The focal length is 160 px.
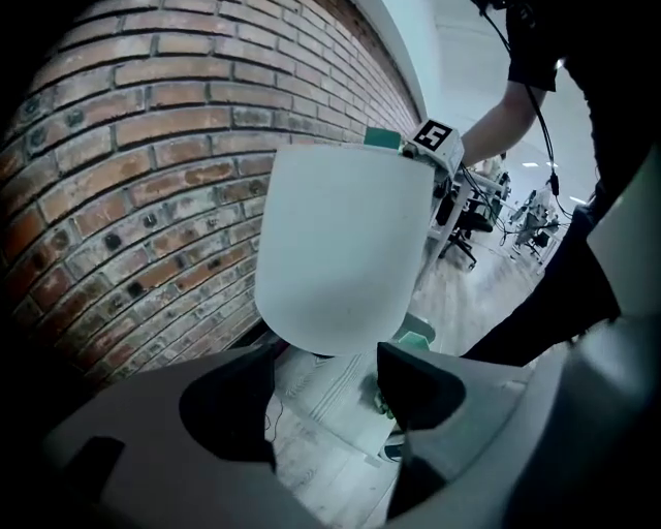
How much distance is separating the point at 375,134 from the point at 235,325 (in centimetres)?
92.5

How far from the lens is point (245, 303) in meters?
0.53

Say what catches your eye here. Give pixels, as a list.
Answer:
- shade (341, 243)

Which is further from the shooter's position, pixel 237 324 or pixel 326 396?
pixel 237 324

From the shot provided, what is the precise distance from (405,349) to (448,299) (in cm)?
133.3

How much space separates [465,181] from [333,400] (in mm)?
708

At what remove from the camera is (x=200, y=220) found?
298 millimetres

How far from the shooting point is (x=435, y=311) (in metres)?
0.96

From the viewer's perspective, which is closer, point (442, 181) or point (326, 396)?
point (442, 181)

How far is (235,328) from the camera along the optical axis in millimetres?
528

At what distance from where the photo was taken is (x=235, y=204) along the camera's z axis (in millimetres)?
358

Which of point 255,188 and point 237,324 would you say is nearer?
point 255,188

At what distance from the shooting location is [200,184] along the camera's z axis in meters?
0.26

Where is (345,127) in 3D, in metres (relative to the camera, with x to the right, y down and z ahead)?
(0.063, -0.607, 0.558)

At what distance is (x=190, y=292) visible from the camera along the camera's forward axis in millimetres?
333

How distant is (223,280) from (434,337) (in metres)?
0.61

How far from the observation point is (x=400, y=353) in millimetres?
71

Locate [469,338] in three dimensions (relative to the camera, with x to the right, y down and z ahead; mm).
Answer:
(957, 504, 823)
